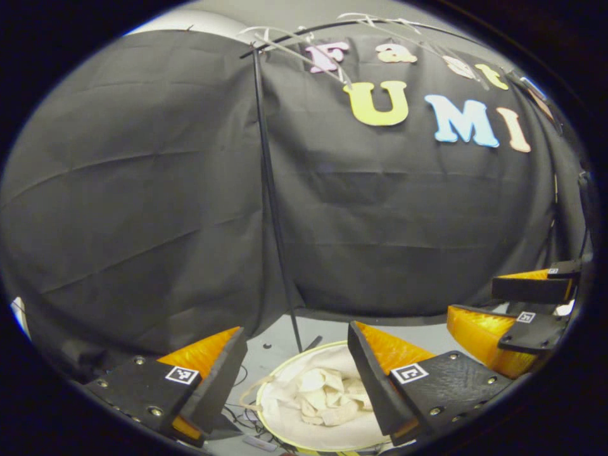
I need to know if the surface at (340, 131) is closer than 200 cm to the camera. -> yep
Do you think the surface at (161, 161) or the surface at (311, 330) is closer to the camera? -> the surface at (161, 161)
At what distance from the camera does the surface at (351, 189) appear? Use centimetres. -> 82.7 cm
